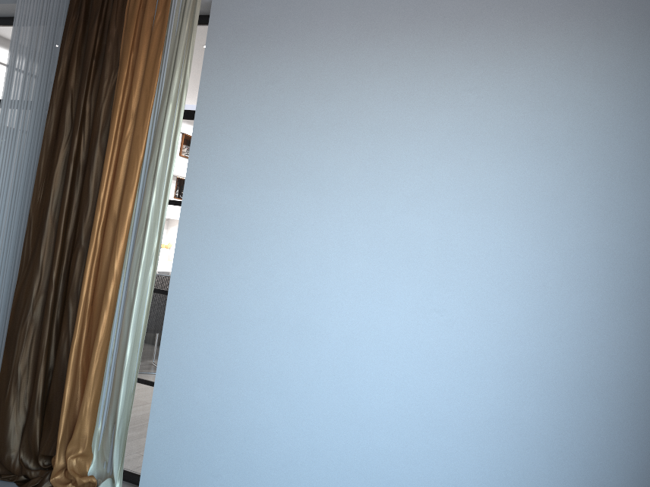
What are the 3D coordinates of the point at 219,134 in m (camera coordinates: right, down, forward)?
(-0.55, -0.57, 3.50)

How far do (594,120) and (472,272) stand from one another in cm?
81

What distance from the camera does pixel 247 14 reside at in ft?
11.4

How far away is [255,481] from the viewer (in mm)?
3279

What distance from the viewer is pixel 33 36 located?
13.1 feet

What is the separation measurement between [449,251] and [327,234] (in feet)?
1.94

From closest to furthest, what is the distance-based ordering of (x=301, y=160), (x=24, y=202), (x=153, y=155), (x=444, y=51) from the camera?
(x=444, y=51), (x=301, y=160), (x=153, y=155), (x=24, y=202)

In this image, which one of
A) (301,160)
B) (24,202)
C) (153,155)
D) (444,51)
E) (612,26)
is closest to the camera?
(612,26)

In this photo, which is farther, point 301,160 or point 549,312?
point 301,160

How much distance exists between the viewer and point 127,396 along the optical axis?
3.48m

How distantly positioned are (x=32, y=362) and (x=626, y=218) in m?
3.07

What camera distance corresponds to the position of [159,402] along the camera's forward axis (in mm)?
3524

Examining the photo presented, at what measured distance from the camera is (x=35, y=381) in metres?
3.61

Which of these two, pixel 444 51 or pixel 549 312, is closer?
pixel 549 312

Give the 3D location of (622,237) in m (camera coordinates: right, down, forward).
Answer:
(1.20, -0.02, 2.74)

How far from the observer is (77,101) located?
3684 millimetres

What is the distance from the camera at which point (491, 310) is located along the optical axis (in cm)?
291

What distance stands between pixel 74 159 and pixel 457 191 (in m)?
2.08

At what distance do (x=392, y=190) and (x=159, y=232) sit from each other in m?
1.27

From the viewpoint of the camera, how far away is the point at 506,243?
2.91 metres

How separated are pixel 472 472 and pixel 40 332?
94.0 inches

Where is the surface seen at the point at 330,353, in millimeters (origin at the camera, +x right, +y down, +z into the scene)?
(27, 518, 3179)

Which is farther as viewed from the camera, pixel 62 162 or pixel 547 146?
pixel 62 162
